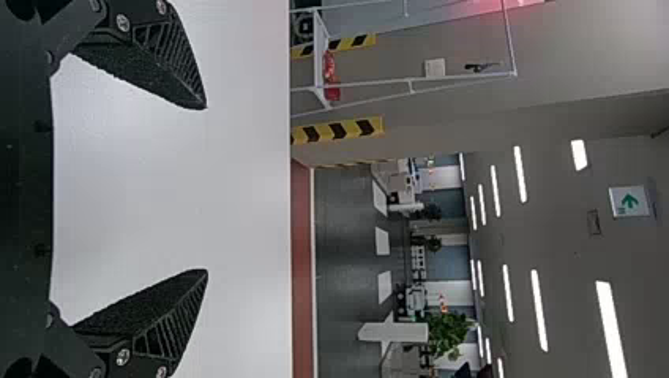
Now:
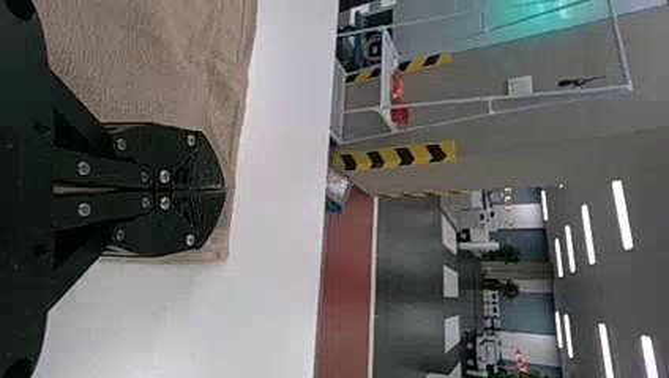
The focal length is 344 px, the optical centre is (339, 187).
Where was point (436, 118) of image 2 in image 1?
[365, 96]
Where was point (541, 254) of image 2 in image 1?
[460, 210]
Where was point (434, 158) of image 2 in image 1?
[364, 132]
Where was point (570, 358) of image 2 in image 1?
[481, 297]
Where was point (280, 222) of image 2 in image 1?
[267, 204]
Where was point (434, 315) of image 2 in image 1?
[369, 272]
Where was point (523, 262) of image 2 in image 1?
[444, 218]
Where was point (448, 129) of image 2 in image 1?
[376, 106]
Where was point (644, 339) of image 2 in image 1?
[533, 272]
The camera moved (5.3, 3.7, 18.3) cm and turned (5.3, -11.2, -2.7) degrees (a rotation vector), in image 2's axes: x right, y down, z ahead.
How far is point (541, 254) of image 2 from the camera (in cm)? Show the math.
Same point in image 1: (460, 210)
Lens distortion: small
Corrected for the turn = (460, 210) rotated by (-5.3, 11.2, 2.7) degrees = (542, 254)
Disparity in x = 542 - 541 = 1 px, too small to triangulate
Depth: about 1156.8 cm
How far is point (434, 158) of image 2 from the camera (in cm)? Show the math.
Same point in image 1: (364, 132)
Lens distortion: small
Corrected for the turn = (364, 132) rotated by (-5.3, 11.2, 2.7) degrees = (435, 166)
Disparity in y = 166 - 158 = 8 px, too small to triangulate
Depth: about 204.7 cm
